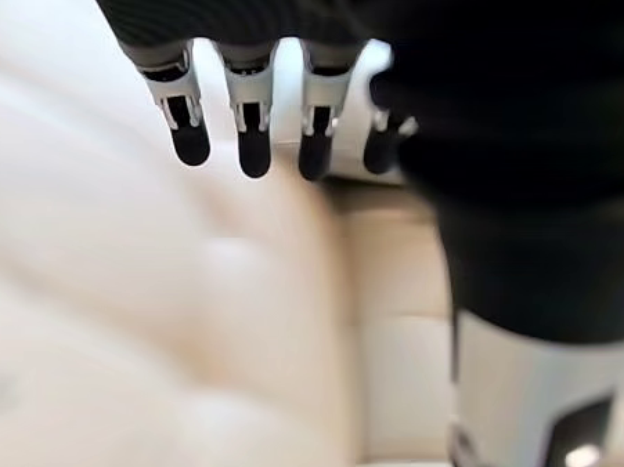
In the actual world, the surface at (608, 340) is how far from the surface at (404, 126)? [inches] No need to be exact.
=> 7 inches
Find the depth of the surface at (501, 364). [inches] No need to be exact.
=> 3 inches
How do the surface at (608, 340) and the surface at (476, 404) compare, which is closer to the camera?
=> The surface at (608, 340)
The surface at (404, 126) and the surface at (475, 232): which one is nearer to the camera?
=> The surface at (475, 232)
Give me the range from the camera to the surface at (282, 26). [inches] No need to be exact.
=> 3 inches
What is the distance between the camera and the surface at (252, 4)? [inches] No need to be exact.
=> 3 inches
